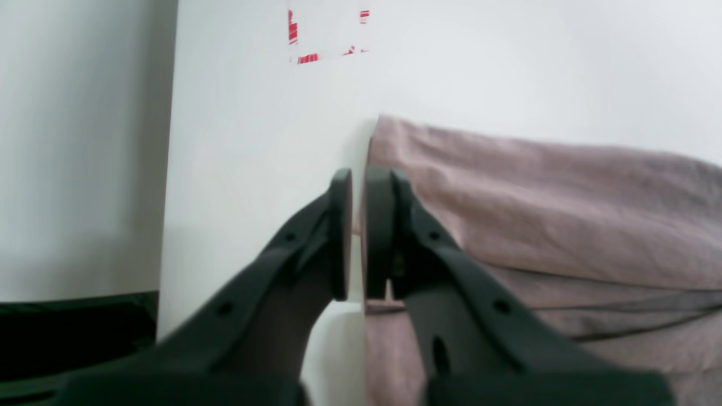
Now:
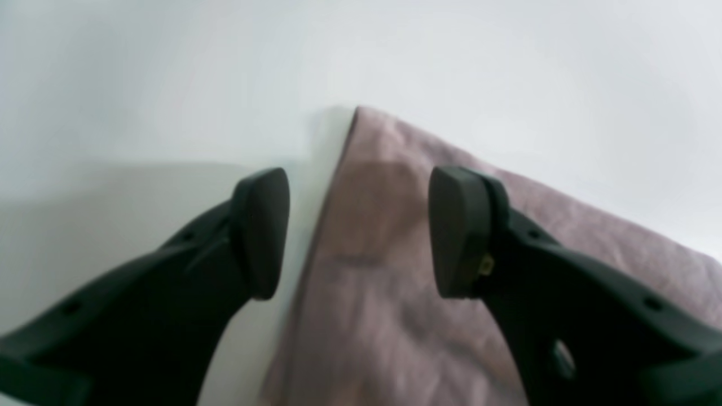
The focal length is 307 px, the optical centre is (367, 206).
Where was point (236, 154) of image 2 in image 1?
[334, 136]
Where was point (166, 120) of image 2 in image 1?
[304, 127]
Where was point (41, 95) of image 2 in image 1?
[255, 128]
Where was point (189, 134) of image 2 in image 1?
[314, 131]
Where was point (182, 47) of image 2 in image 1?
[308, 95]
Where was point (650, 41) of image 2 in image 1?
[563, 21]
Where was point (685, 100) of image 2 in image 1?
[594, 48]
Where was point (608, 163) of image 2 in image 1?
[541, 98]
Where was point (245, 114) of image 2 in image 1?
[337, 118]
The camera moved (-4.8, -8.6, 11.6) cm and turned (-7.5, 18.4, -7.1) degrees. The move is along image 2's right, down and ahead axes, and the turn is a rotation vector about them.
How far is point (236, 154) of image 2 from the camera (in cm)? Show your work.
Same point in image 1: (334, 136)
Lens distortion: small
With the camera's turn undone = (334, 136) rotated by (7.5, -18.4, 7.1) degrees = (236, 73)
Shift in y = 73 - 154 = -81 px
Pixels from centre = 73 - 206 = -133 px
Depth = (focal length * move down - pixels from centre * move ahead) / shift = (307 * (-8.6) - (-133) * 11.6) / (-81) = (-2640.2 - (-1542.8)) / (-81) = -1097.4 / (-81) = 13.5 cm
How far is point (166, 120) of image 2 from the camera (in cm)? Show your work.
Same point in image 1: (304, 127)
Lens distortion: small
With the camera's turn undone = (304, 127) rotated by (7.5, -18.4, 7.1) degrees = (199, 53)
Shift in y = 53 - 120 = -67 px
Pixels from centre = 53 - 206 = -153 px
Depth = (focal length * move down - pixels from centre * move ahead) / shift = (307 * (-8.6) - (-153) * 11.6) / (-67) = (-2640.2 - (-1774.8)) / (-67) = -865.4 / (-67) = 12.9 cm
